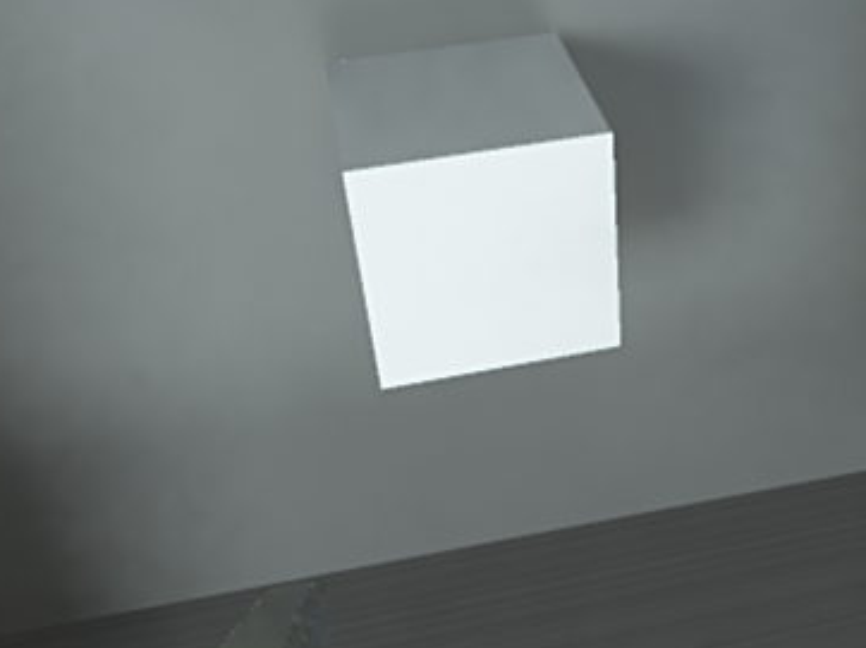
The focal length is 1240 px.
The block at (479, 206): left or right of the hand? left
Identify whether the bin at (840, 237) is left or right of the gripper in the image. right
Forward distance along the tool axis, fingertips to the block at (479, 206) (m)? approx. 0.063 m
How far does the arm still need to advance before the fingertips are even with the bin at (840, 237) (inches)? approx. 5.0 in
